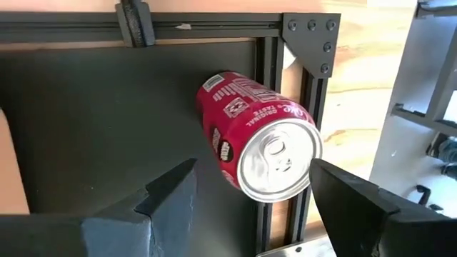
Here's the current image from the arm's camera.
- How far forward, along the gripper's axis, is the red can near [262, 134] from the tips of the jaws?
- Approx. 15mm.
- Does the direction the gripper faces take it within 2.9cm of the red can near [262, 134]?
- Yes
